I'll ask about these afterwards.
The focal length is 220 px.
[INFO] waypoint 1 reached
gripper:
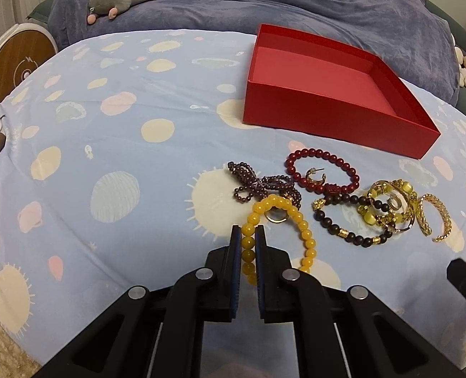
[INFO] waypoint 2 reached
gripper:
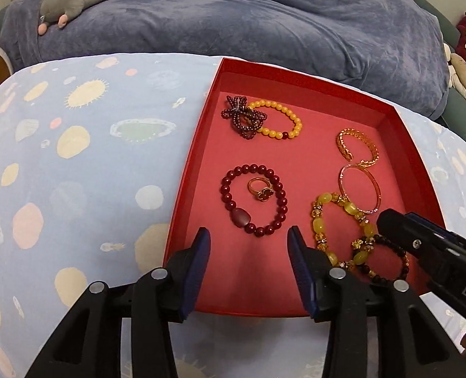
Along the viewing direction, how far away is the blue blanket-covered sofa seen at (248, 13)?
58.2 cm

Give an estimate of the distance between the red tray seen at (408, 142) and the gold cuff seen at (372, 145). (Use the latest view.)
5.2 cm

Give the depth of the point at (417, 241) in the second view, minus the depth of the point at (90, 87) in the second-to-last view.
-15.8 cm

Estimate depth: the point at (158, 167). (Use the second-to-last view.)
17.9 cm

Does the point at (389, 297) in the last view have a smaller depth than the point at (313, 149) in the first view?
yes

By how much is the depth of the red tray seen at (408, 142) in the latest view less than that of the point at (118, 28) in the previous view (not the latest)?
47.6 cm

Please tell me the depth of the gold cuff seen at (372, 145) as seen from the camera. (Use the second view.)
23.9 cm

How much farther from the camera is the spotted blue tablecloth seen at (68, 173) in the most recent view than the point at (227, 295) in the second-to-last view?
10.5 cm

